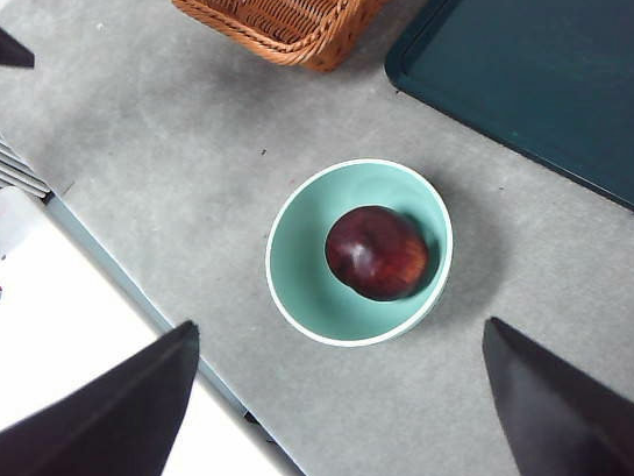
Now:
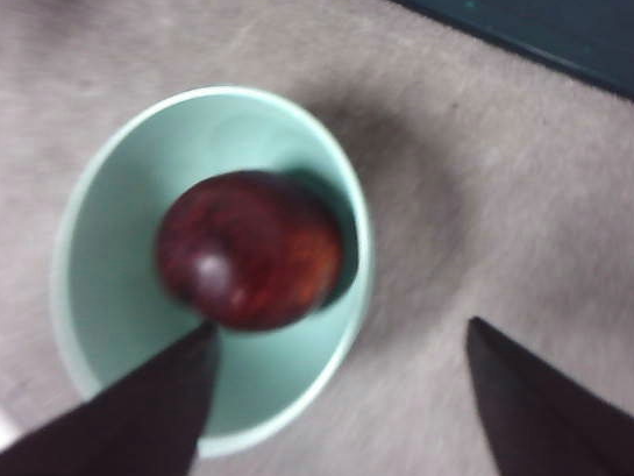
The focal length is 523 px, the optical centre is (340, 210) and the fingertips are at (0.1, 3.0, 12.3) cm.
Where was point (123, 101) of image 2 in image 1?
[287, 165]
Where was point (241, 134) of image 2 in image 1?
[373, 189]
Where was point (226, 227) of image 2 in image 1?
[371, 231]
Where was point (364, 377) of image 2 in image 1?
[432, 340]
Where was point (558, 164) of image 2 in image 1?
[560, 227]
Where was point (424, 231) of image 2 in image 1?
[477, 258]
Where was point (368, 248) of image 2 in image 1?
[447, 257]
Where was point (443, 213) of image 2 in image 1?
[490, 248]
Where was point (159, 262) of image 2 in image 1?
[329, 248]
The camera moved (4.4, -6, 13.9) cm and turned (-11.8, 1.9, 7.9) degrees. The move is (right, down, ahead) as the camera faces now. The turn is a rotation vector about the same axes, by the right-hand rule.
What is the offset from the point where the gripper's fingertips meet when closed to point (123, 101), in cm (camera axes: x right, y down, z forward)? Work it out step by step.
Match in image 1: (287, 165)
Lens distortion: small
With the camera's turn undone = (287, 165) rotated by (11.8, -1.9, -7.9) degrees = (253, 62)
Parallax in x = 253 − 123 = 130 px
Pixels from centre = 253 − 340 = -87 px
Depth = (focal length × move right − pixels from centre × move ahead) / parallax = (523 × 4.4 − (-87) × 13.9) / 130 = (2301.2 − (-1209.3)) / 130 = 3510.5 / 130 = 27.0 cm
Right of the camera = (x − centre x) × depth / focal length = (123 − 340) × 27.0 / 523 = -11.2 cm
Down from the camera = (y − centre y) × depth / focal length = (101 − 210) × 27.0 / 523 = -5.6 cm
From the fingertips = (right, down, depth) − fingertips = (-11.2, -5.6, 27.0) − (0.1, 3.0, 12.3) = (-11.3, -8.6, 14.7) cm
Between the fingers? no
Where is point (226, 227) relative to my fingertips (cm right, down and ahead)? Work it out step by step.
Match in image 1: (371, 231)
Lens distortion: small
With the camera's turn undone = (371, 231) rotated by (11.8, -1.9, -7.9) degrees = (349, 120)
Parallax in x = 349 − 226 = 123 px
Pixels from centre = 349 − 340 = 9 px
Depth = (focal length × move right − pixels from centre × move ahead) / parallax = (523 × 4.4 − 9 × 13.9) / 123 = (2301.2 − 125.1) / 123 = 2176.1 / 123 = 17.7 cm
Right of the camera = (x − centre x) × depth / focal length = (226 − 340) × 17.7 / 523 = -3.9 cm
Down from the camera = (y − centre y) × depth / focal length = (227 − 210) × 17.7 / 523 = 0.6 cm
From the fingertips = (right, down, depth) − fingertips = (-3.9, 0.6, 17.7) − (0.1, 3.0, 12.3) = (-4.0, -2.4, 5.4) cm
Between the fingers? no
